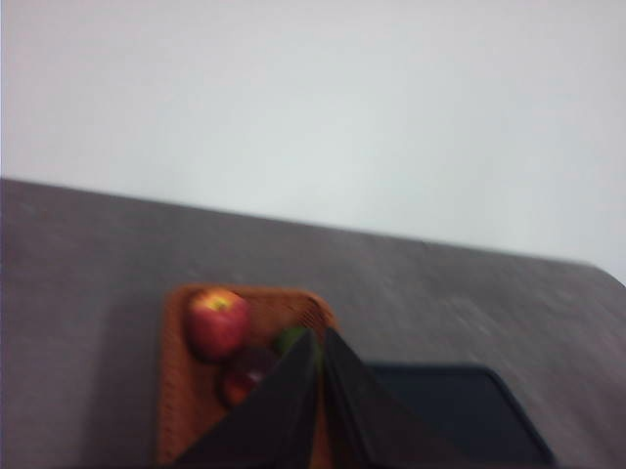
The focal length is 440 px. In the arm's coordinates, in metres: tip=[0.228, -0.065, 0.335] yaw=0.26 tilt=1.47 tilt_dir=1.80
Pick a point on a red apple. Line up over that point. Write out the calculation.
Red apple: at (218, 315)
Going straight down, the gripper lands: below the picture
Gap right in the picture: about -0.047 m
Gap up in the picture: about 0.284 m
Picture right, in the arm's axes = (cos(yaw), sin(yaw)) = (cos(0.26), sin(0.26)) = (0.966, 0.257)
Picture up, in the arm's axes = (-sin(yaw), cos(yaw)) = (-0.257, 0.966)
Move = gap right * picture right + gap up * picture up = -0.047 * (0.966, 0.257) + 0.284 * (-0.257, 0.966) = (-0.118, 0.262) m
New position = tip + move = (0.228, -0.065) + (-0.118, 0.262) = (0.110, 0.197) m
Length of the move = sqrt((-0.118)^2 + 0.262^2) = 0.287 m
Lined up to begin with (within 0.02 m)? 0.287 >= 0.02, so no
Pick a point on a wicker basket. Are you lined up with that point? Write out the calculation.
Wicker basket: at (190, 405)
Going straight down, the gripper lands: below the picture
Gap right in the picture: about -0.050 m
Gap up in the picture: about 0.216 m
Picture right, in the arm's axes = (cos(yaw), sin(yaw)) = (cos(0.26), sin(0.26)) = (0.966, 0.257)
Picture up, in the arm's axes = (-sin(yaw), cos(yaw)) = (-0.257, 0.966)
Move = gap right * picture right + gap up * picture up = -0.050 * (0.966, 0.257) + 0.216 * (-0.257, 0.966) = (-0.104, 0.196) m
New position = tip + move = (0.228, -0.065) + (-0.104, 0.196) = (0.124, 0.131) m
Length of the move = sqrt((-0.104)^2 + 0.196^2) = 0.222 m
Lined up (within 0.02 m)? 0.222 >= 0.02, so no
